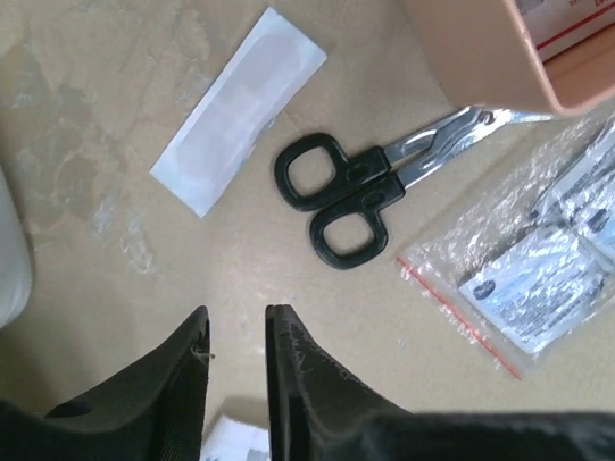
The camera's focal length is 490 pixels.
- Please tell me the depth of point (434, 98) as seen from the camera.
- 21 centimetres
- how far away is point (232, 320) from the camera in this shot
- 24 centimetres
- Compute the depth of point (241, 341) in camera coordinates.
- 24 centimetres
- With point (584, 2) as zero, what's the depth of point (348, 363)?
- 6 centimetres
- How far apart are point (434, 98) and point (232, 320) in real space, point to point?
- 14 centimetres
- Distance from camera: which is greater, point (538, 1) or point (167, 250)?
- Point (167, 250)
